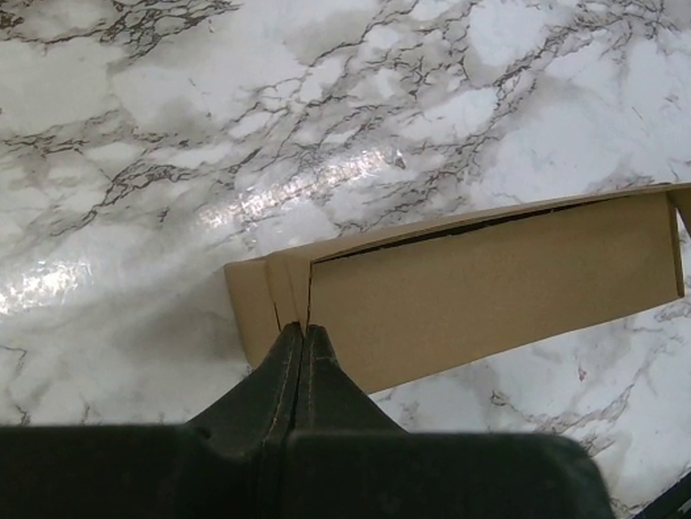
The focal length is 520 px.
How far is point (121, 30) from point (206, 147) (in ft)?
0.214

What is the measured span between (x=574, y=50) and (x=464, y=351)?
267mm

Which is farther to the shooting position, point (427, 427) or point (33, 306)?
point (427, 427)

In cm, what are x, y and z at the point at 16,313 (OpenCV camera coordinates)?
(-14.0, 2.3, 21.2)

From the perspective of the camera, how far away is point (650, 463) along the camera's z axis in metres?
0.357

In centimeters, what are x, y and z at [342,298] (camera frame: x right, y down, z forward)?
(-0.1, 1.3, 16.7)

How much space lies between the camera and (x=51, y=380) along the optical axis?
21.5cm

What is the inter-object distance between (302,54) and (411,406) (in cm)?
20.0

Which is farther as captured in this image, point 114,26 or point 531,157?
point 531,157

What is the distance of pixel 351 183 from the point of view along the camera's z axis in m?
0.280

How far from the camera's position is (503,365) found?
312mm

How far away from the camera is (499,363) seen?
311 mm

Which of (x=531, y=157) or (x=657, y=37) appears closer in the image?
(x=531, y=157)

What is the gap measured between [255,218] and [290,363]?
0.511ft

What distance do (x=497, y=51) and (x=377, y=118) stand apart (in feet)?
0.329

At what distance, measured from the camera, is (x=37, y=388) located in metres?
0.213

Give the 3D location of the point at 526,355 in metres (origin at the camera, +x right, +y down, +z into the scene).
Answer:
(0.111, 0.059, 0.319)

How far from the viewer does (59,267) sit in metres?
0.220

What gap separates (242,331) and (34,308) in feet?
0.295

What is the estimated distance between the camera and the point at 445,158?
306 millimetres

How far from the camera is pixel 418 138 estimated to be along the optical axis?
29.9cm

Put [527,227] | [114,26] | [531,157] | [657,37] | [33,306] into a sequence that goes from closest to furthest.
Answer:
[527,227], [33,306], [114,26], [531,157], [657,37]

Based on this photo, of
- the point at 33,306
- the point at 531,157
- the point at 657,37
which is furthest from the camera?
the point at 657,37
